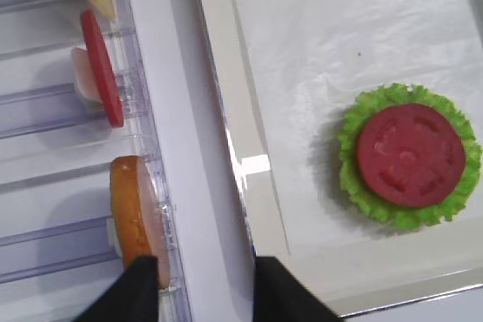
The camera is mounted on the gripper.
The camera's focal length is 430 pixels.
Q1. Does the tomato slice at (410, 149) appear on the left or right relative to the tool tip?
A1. Right.

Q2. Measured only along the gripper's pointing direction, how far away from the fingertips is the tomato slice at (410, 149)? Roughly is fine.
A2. 0.21 meters.

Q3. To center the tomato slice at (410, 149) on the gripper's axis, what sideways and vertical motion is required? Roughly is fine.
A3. Right by 0.16 meters / down by 0.02 meters.

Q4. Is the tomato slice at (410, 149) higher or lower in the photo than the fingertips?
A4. Higher.

